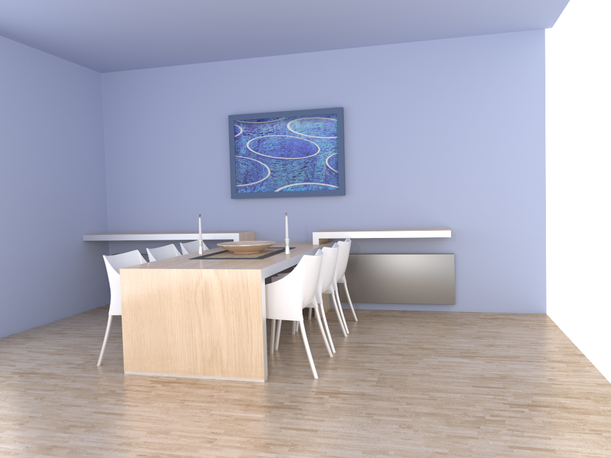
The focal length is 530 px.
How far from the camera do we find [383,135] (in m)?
5.38

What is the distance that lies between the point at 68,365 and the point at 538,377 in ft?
10.5

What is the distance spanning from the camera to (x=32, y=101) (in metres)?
5.10

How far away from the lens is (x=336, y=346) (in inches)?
163

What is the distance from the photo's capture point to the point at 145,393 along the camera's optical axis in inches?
126

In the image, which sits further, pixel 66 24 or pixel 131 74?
pixel 131 74

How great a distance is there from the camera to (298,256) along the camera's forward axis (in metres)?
4.18

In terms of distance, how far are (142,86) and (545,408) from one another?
204 inches

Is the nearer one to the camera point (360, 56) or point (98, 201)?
point (360, 56)

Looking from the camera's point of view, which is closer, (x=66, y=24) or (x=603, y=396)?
(x=603, y=396)

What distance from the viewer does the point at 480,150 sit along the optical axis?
5155mm

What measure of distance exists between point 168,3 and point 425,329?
340cm

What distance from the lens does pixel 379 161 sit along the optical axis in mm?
5405

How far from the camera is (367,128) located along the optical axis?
5418 millimetres

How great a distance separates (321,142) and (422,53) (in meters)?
1.32

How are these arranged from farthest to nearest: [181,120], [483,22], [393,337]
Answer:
1. [181,120]
2. [483,22]
3. [393,337]

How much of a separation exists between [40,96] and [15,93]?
0.31 meters

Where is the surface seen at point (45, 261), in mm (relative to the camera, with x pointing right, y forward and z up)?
(-2577, 5235, -322)

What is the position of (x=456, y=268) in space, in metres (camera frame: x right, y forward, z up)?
(1.51, 5.27, -0.39)

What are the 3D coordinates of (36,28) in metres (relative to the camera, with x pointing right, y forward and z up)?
(-2.32, 4.57, 1.73)

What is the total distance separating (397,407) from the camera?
2884 millimetres

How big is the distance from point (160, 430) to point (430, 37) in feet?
13.9

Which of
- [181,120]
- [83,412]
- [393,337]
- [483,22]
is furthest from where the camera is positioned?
[181,120]
